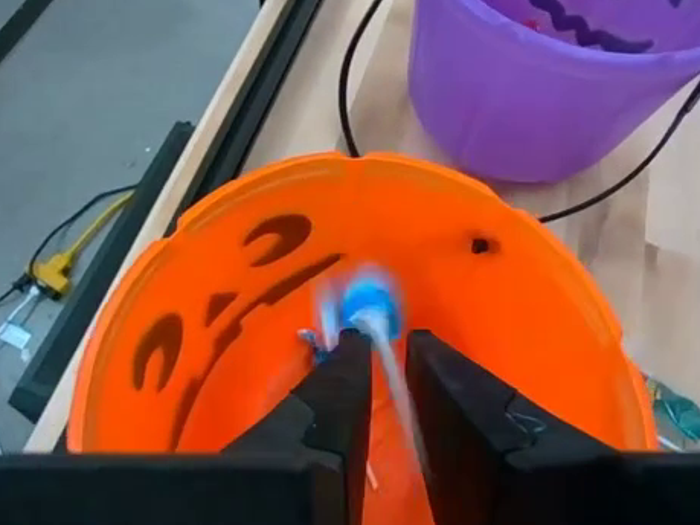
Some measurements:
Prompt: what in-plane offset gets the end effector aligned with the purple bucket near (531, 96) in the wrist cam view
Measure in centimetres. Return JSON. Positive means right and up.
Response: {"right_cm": 8.1, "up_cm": 5.0}

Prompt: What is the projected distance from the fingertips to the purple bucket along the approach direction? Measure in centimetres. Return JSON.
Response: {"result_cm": 16.0}

